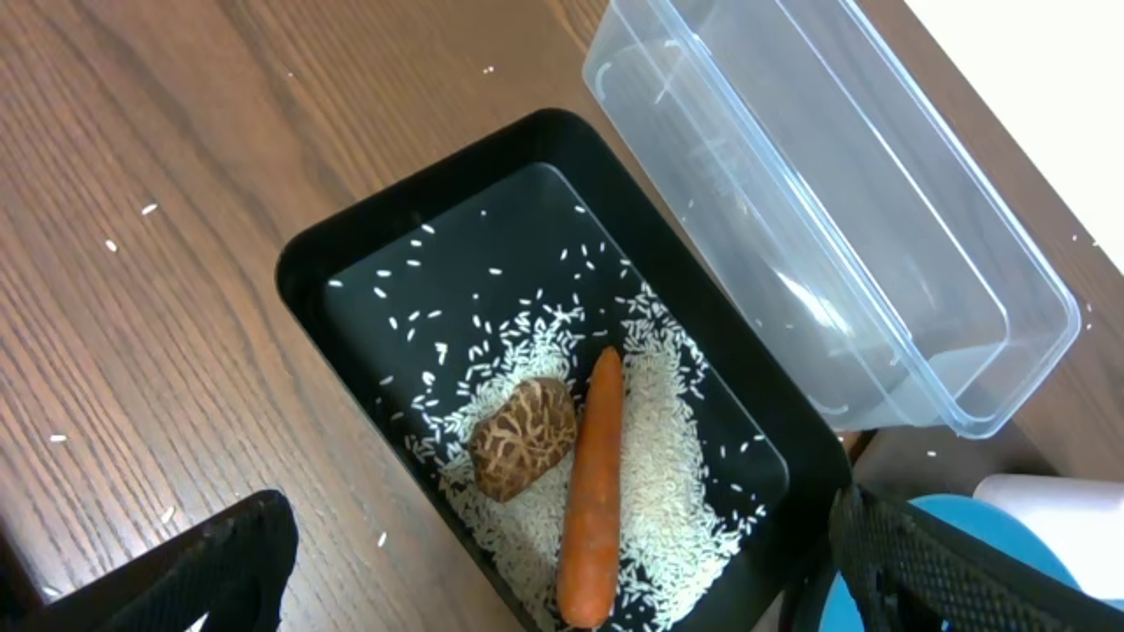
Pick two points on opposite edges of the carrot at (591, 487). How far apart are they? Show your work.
Real span ≈ 2.3 cm
Opposite edges: (572, 485), (619, 490)
Span in pixels = sqrt((619 - 572)^2 + (490 - 485)^2) = 47 px
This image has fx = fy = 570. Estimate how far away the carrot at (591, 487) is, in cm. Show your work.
Distance from the camera = focal length * real span / span in pixels = 570 * 2.3 / 47 = 27.9 cm
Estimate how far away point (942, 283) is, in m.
0.369
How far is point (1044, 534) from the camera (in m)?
0.339
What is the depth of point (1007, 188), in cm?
49.7
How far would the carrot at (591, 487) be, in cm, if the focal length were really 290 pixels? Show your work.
Distance from the camera = focal length * real span / span in pixels = 290 * 2.3 / 47 = 14.2 cm
